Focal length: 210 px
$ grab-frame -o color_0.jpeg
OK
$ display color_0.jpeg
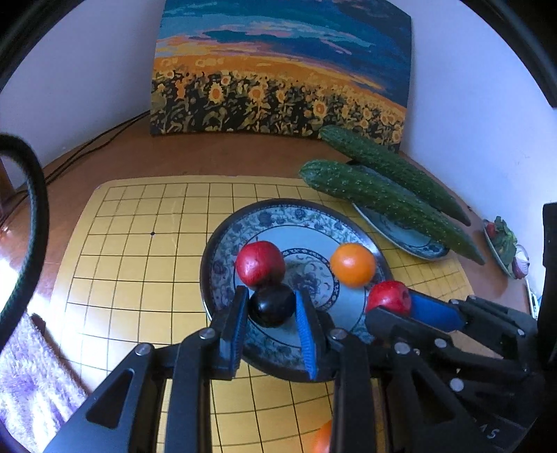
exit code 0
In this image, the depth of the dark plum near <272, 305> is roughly 0.109 metres.
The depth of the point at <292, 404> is 0.100 metres.
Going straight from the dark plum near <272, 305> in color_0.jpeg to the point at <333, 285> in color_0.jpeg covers 0.066 metres.
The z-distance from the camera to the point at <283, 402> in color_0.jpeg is 0.100 metres.
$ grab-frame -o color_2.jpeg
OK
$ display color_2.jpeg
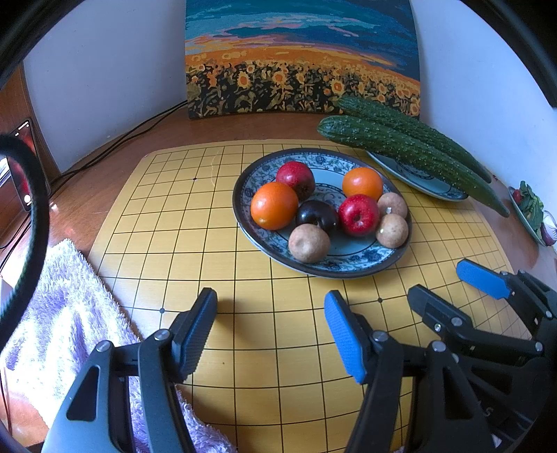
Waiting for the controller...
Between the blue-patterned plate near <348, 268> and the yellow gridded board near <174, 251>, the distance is 0.122 metres.
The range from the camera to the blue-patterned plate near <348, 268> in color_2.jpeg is 0.126 metres.
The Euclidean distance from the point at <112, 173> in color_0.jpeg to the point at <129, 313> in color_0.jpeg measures 0.188 metres.
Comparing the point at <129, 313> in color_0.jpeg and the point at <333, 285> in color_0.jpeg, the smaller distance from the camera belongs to the point at <129, 313> in color_0.jpeg.
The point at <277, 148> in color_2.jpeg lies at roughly 0.239 metres from the camera.
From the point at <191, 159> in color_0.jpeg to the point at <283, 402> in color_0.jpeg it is 0.263 metres.
